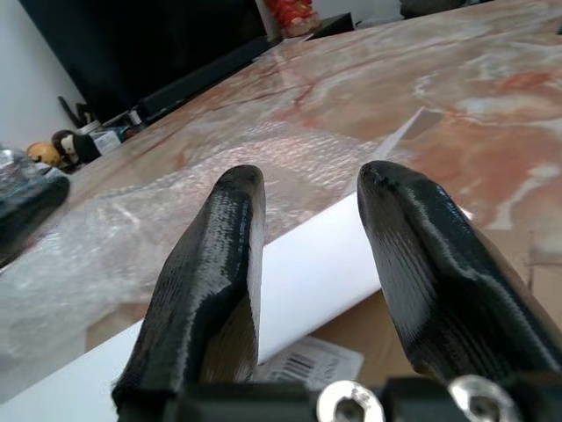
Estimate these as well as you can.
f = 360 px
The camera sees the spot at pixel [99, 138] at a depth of 1246 mm.
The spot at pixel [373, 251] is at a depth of 93 mm.
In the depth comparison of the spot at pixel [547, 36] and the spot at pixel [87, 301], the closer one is the spot at pixel [87, 301].
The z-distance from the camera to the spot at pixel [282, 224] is 298 mm.
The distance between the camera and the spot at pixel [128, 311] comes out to 277 mm.
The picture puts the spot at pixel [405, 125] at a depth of 378 mm.
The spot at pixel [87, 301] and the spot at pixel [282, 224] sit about 183 mm from each other.
